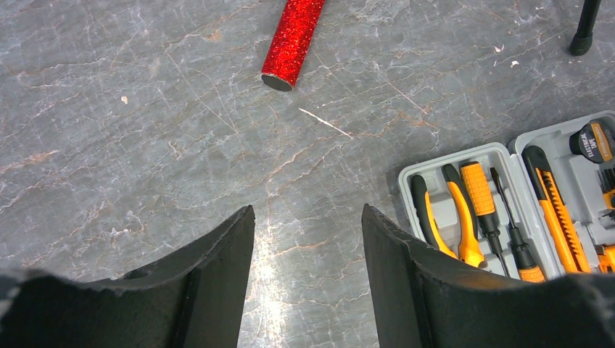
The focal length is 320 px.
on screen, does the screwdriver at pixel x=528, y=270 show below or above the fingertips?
below
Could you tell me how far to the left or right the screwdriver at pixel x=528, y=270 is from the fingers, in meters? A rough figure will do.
0.22 m to the right
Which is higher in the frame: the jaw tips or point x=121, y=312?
the jaw tips
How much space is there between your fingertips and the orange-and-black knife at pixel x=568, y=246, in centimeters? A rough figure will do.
31 cm
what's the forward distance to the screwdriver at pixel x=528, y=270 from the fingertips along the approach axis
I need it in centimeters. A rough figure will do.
4 cm
